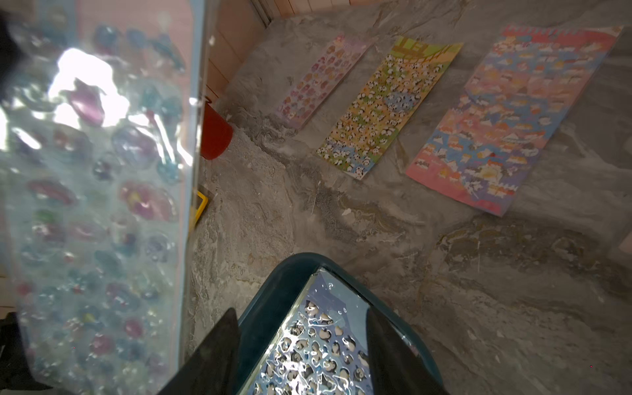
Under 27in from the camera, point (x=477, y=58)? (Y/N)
Y
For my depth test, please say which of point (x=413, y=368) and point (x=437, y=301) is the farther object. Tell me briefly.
That's point (x=437, y=301).
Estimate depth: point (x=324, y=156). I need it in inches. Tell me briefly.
13.4in or so.
